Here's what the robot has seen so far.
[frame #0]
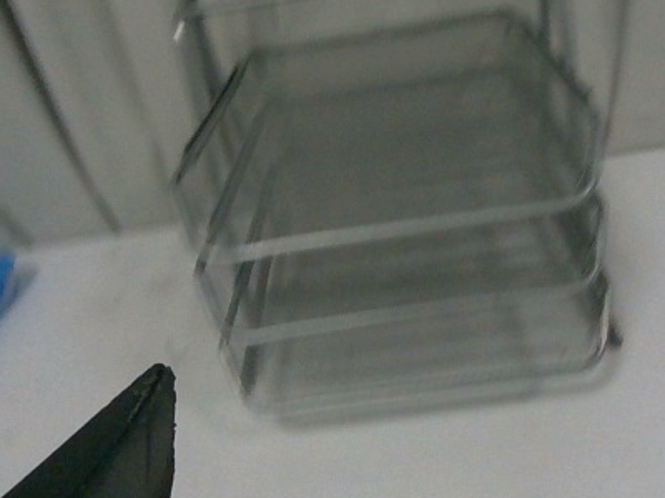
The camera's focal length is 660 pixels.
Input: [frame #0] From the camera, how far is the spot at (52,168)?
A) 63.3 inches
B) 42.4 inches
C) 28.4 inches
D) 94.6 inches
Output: C) 28.4 inches
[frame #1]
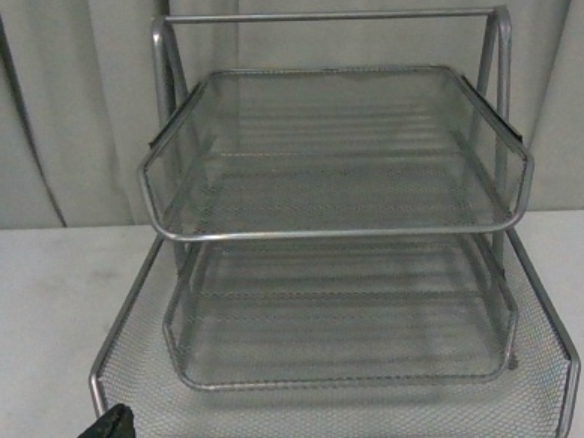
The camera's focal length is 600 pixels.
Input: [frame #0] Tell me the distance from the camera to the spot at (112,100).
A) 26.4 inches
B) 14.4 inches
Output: A) 26.4 inches
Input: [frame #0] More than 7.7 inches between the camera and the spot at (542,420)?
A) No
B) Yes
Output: B) Yes
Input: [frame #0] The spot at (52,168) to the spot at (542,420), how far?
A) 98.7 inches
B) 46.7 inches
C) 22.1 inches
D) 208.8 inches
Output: C) 22.1 inches
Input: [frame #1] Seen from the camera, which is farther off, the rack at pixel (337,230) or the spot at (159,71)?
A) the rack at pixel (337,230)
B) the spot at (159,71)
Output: B) the spot at (159,71)
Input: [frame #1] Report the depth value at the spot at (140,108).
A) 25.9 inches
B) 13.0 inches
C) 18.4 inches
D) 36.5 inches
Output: A) 25.9 inches
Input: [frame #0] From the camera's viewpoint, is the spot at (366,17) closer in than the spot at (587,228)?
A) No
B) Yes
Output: A) No
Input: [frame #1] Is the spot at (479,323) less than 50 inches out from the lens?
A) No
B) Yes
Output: B) Yes
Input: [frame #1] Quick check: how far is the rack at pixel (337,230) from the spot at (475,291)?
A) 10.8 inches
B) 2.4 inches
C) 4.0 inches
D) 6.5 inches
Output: A) 10.8 inches
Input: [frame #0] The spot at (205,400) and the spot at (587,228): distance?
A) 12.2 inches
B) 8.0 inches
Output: A) 12.2 inches
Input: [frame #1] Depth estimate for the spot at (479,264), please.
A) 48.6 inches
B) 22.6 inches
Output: B) 22.6 inches
